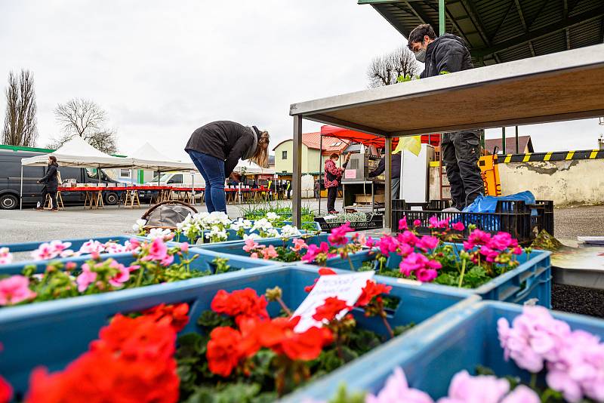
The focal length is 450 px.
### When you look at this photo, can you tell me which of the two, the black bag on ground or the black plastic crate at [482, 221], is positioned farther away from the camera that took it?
the black bag on ground

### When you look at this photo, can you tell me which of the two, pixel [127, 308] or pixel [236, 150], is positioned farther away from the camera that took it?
pixel [236, 150]

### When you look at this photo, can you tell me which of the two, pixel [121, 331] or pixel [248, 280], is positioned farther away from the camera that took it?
pixel [248, 280]

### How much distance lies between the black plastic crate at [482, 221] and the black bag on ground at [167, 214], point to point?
1.94 m

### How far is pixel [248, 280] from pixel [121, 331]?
0.41 m

